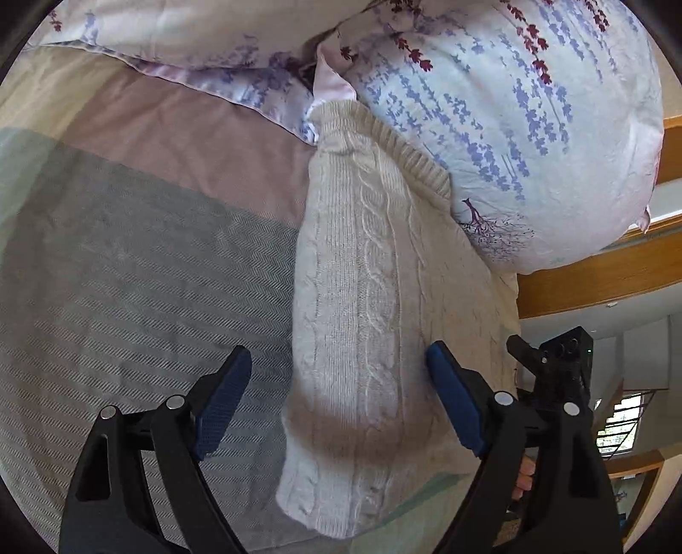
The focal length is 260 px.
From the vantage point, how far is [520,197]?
0.613ft

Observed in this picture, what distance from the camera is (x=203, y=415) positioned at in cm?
6.6

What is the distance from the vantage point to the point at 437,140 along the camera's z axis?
175mm

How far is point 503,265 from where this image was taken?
308 mm

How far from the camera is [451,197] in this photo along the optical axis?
0.225 metres

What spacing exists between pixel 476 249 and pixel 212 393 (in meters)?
0.313

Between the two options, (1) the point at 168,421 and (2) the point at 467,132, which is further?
(2) the point at 467,132

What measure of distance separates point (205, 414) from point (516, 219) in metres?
0.284

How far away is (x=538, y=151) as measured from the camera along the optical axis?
13.9cm

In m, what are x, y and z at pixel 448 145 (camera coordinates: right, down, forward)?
(0.089, -0.111, 0.175)

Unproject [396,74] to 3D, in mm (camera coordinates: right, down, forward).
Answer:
(42, -150, 140)

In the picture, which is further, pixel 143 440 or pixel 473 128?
pixel 473 128

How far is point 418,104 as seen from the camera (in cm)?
15.4

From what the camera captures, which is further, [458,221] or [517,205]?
[458,221]

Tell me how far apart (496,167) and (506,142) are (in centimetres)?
2.7

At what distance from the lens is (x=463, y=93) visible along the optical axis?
13.0 centimetres

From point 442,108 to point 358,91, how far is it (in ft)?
0.208

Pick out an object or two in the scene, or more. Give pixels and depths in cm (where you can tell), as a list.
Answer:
- floral pillow [533,128]: 12.5 cm
- cream cable-knit sweater [362,298]
